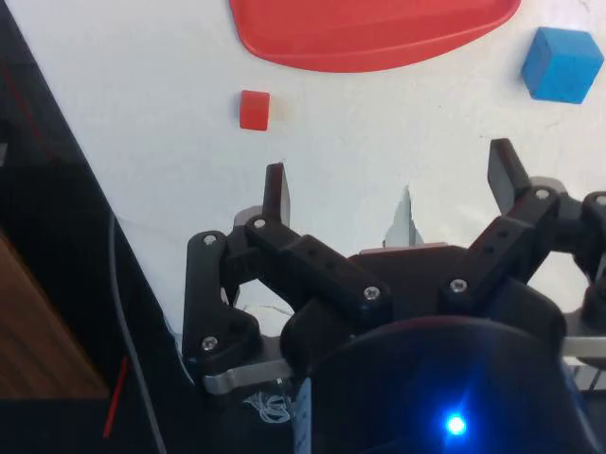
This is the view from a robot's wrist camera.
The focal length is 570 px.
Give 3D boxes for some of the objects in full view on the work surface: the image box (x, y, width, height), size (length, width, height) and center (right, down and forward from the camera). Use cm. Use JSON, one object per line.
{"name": "red block", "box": [240, 90, 30, 41], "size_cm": [2.9, 2.6, 3.0], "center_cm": [-4.9, -12.3, 60.4]}

